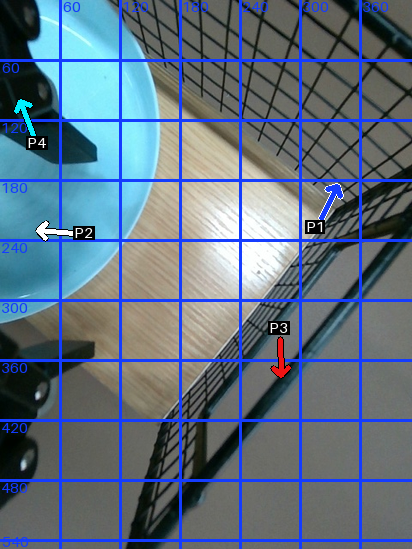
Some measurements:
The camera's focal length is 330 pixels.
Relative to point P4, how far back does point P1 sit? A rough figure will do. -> 24 cm
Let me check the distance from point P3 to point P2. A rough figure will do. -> 14 cm
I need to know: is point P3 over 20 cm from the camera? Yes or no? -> No
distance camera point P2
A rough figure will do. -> 17 cm
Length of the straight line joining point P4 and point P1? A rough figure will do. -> 31 cm
